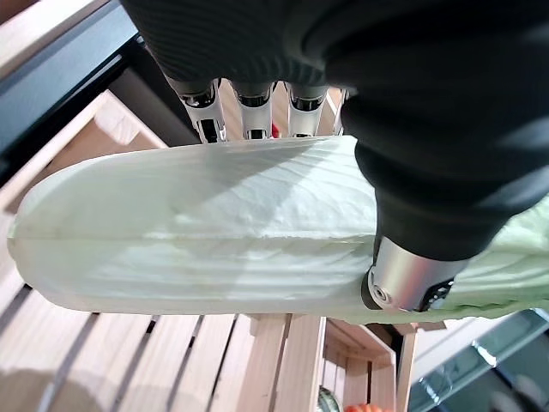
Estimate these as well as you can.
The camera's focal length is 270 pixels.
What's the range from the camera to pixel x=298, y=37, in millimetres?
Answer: approx. 56 millimetres
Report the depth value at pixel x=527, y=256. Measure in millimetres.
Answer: approx. 118 millimetres
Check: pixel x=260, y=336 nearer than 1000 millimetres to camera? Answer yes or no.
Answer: yes
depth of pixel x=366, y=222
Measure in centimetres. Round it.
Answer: approx. 11 centimetres
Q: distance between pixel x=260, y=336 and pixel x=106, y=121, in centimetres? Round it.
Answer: approx. 46 centimetres
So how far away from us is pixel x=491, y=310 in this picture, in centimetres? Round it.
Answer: approx. 12 centimetres
